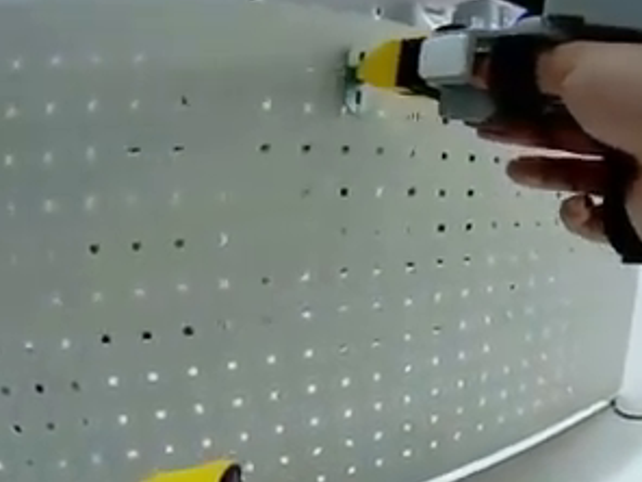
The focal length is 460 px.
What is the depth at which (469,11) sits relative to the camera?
2530mm

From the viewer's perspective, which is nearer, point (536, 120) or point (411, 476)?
point (536, 120)

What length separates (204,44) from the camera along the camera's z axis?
0.803 feet

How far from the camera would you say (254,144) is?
26.6 centimetres

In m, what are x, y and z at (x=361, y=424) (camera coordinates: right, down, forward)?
(0.025, 0.134, 0.320)

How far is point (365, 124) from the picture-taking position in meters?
0.288

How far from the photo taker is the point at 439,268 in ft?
1.071

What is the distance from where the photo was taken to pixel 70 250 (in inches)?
9.22

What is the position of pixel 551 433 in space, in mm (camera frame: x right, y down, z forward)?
(235, 207, 411)

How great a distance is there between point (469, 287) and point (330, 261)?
0.119m

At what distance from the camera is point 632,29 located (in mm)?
135

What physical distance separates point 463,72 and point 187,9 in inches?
6.43

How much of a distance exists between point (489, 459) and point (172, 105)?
39.4 cm

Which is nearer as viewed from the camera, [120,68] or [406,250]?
[120,68]

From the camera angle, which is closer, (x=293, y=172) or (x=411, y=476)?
(x=293, y=172)

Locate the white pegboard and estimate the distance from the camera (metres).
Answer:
(183, 287), 0.262 metres

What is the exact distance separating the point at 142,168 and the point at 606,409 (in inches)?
20.96

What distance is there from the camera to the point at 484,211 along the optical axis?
33.5cm
